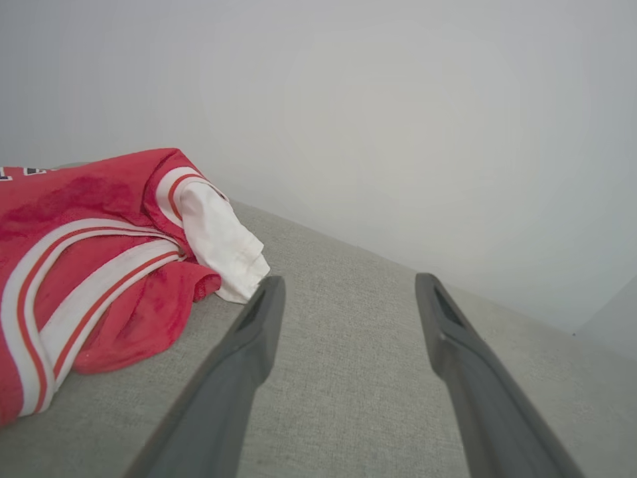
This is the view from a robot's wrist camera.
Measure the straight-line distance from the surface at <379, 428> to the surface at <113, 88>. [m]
0.606 m

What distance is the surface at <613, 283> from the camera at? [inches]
24.8 in

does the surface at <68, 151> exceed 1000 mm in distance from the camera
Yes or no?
no

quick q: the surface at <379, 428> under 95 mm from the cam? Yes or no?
no

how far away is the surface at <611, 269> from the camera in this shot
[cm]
61.1 cm

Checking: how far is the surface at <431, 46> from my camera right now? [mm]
442 mm

